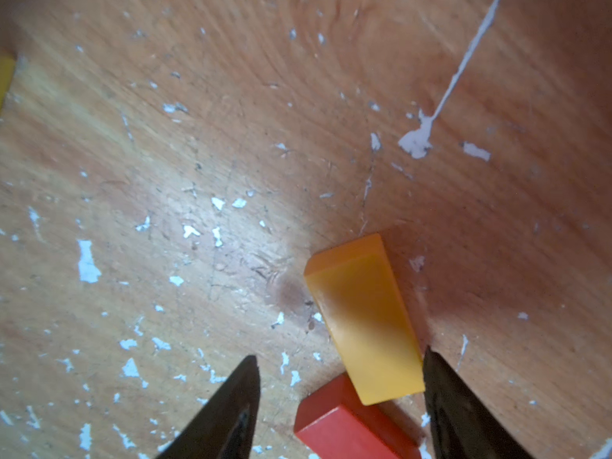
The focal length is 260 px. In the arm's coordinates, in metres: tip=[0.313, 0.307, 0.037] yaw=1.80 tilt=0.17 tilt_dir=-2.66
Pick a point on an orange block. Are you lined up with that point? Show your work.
Orange block: at (364, 318)
Spot straight below the gripper: (344, 356)
Offset right in the picture ≈ 0.007 m
Offset up in the picture ≈ 0.016 m
Picture right, in the arm's axes = (cos(yaw), sin(yaw)) = (cos(1.80), sin(1.80)) = (-0.227, 0.974)
Picture up, in the arm's axes = (-sin(yaw), cos(yaw)) = (-0.974, -0.227)
Move = offset right * picture right + offset up * picture up = 0.007 * (-0.227, 0.974) + 0.016 * (-0.974, -0.227) = (-0.017, 0.003) m
Goal = tip + move = (0.313, 0.307) + (-0.017, 0.003) = (0.296, 0.310) m
Length of the move = sqrt((-0.017)^2 + 0.003^2) = 0.017 m
Lined up (within 0.02 m)? 0.017 < 0.02, so yes
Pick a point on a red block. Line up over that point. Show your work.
Red block: at (340, 424)
Spot straight below the gripper: (344, 356)
Offset right in the picture ≈ -0.001 m
Offset up in the picture ≈ -0.035 m
Picture right, in the arm's axes = (cos(yaw), sin(yaw)) = (cos(1.80), sin(1.80)) = (-0.227, 0.974)
Picture up, in the arm's axes = (-sin(yaw), cos(yaw)) = (-0.974, -0.227)
Move = offset right * picture right + offset up * picture up = -0.001 * (-0.227, 0.974) + (-0.035) * (-0.974, -0.227) = (0.034, 0.007) m
Goal = tip + move = (0.313, 0.307) + (0.034, 0.007) = (0.347, 0.314) m
Length of the move = sqrt(0.034^2 + 0.007^2) = 0.035 m
Already lined up (within 0.02 m)? 0.035 >= 0.02, so no
